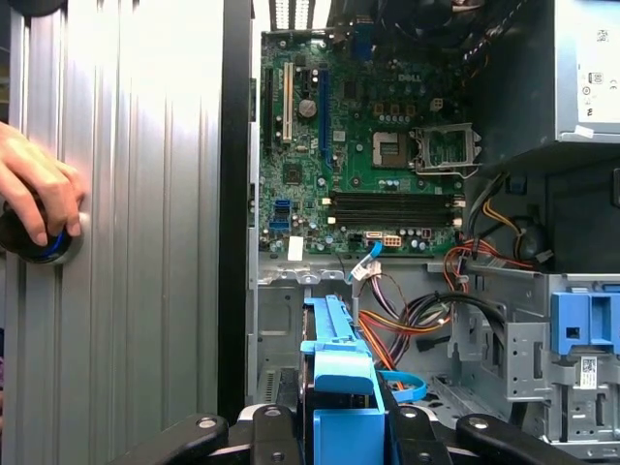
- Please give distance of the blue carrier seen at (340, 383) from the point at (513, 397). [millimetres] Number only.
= 246
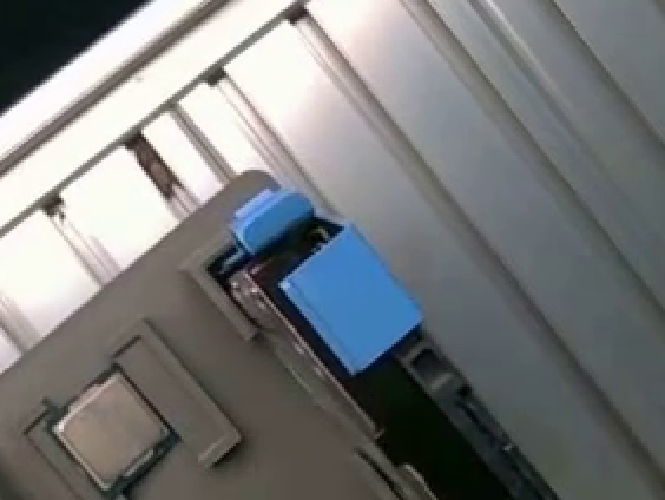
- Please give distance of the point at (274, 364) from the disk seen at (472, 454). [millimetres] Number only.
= 151
